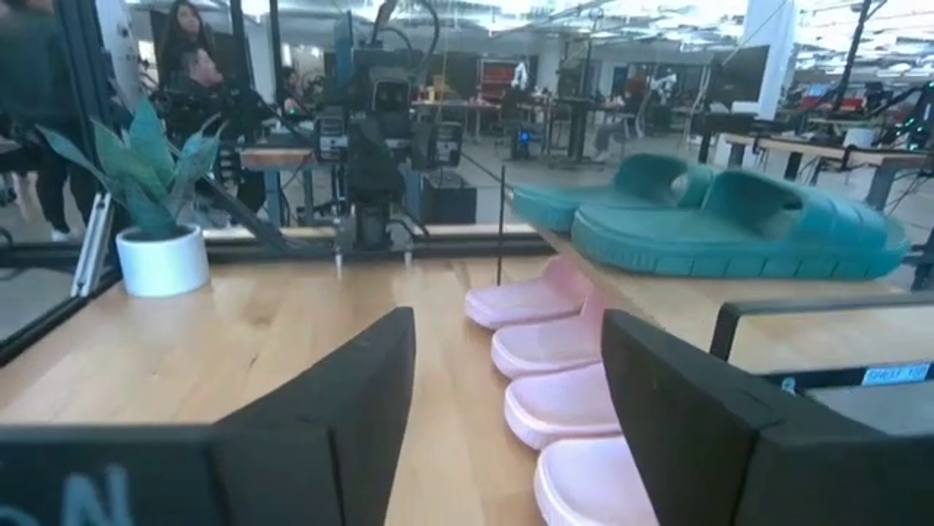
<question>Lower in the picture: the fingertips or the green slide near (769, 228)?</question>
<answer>the fingertips</answer>
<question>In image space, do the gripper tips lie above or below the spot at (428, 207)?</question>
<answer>below</answer>
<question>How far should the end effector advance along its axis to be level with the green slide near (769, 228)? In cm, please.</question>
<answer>23.2</answer>
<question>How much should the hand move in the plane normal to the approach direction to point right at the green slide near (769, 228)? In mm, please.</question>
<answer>208 to the right, 40 down</answer>
